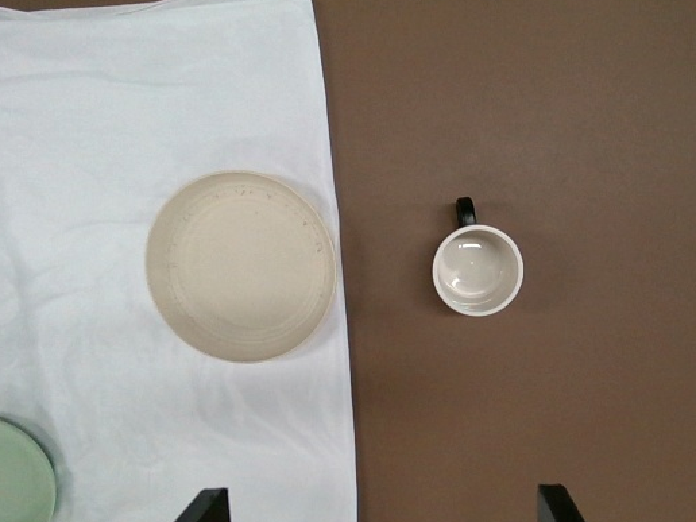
Would recording the width of the plate located at [240, 252] in place of the width of the cup overestimate or underestimate the true width of the cup? Answer in JSON.
Answer:
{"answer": "overestimate"}
If a camera's view just spans the plate located at [240, 252], would the cup at that same distance fit inside it too? Answer in JSON.
Answer:
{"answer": "yes"}
